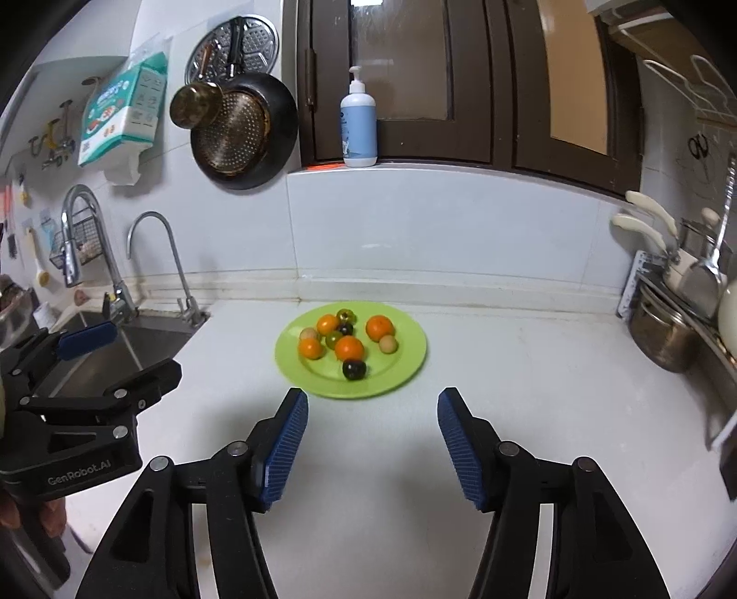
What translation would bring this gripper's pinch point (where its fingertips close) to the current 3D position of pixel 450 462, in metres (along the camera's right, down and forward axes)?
(0.080, 0.116, 0.131)

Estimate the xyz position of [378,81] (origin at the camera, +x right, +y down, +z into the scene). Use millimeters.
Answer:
(11, -440, 398)

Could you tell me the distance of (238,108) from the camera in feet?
1.09

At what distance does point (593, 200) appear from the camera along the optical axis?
0.38m

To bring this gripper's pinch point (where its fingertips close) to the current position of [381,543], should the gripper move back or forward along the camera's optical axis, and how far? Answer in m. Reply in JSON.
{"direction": "forward", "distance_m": 0.060}

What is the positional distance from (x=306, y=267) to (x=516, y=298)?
411 mm

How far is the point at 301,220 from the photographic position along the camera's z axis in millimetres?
482

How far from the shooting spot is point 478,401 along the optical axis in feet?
1.08

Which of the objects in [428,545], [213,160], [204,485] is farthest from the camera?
[213,160]

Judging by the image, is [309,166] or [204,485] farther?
[309,166]

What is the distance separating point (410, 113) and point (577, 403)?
1.824 ft

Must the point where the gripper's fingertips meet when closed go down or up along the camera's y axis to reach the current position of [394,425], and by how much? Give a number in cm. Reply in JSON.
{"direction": "down", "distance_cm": 8.7}

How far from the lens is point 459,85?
36.8 cm

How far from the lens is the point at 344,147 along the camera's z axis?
41.7 cm

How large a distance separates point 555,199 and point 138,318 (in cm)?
96.2

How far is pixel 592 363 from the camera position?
363 millimetres

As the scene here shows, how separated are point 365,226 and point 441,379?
0.28 m

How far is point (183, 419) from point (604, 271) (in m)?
0.79

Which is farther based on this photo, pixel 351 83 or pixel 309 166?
pixel 309 166

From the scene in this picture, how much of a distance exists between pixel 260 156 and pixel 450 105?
352 millimetres

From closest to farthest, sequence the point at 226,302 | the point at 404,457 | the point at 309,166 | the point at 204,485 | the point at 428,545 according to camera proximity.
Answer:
the point at 204,485 → the point at 428,545 → the point at 404,457 → the point at 309,166 → the point at 226,302

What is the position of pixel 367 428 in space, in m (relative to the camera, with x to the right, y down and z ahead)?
(-0.005, 0.126, 0.303)

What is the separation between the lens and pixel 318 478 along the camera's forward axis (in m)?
0.25

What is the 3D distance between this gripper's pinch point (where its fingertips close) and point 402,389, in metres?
0.23

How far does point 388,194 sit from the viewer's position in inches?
17.37

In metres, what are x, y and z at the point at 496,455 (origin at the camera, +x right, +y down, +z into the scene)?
(0.038, 0.042, 0.073)

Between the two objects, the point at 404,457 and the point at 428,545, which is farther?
the point at 404,457
